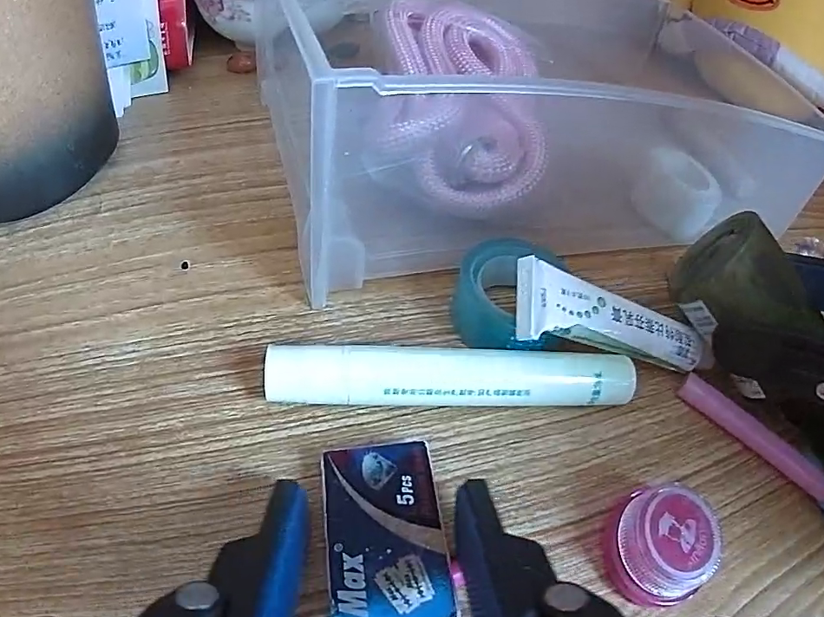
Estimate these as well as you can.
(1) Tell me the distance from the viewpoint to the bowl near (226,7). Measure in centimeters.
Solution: Approximately 22.7 centimeters.
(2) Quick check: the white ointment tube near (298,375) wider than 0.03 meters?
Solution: no
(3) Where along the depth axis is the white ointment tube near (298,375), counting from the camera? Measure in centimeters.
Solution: It's about 13.7 centimeters away.
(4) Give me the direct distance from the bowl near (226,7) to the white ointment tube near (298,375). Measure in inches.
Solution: About 8.6 inches.
